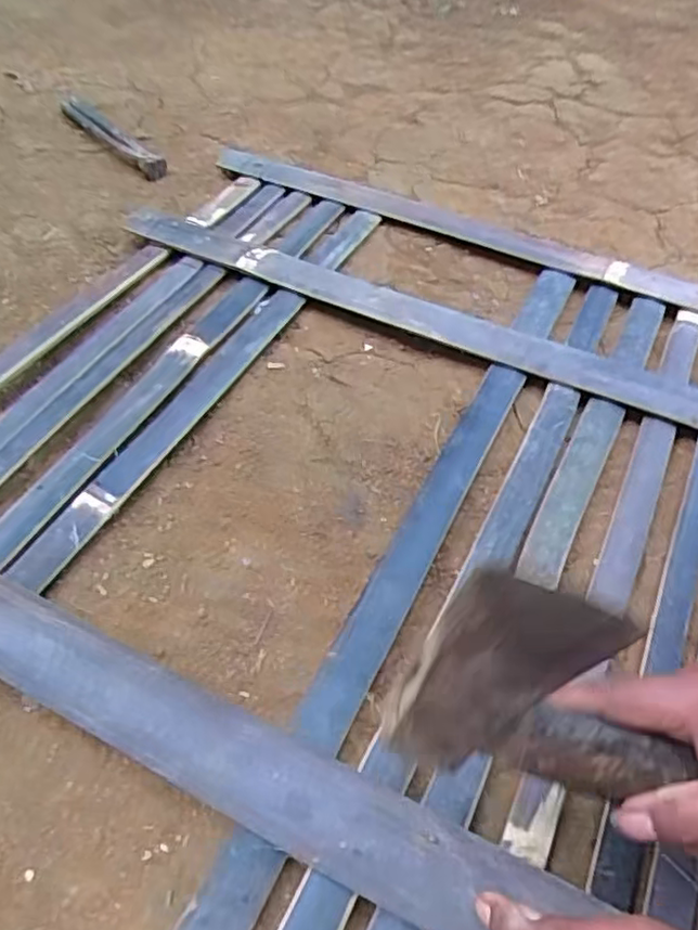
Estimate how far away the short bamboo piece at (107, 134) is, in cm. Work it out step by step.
Endpoints: (64, 100), (165, 176)
True size ≈ 15.5 cm
Size in the image = √((165 - 64)² + (176 - 100)²) = 126 px
Focal length ≈ 690 px
Distance = focal length · true size / size in the image = 690 · 15.5 / 126 = 84.9 cm
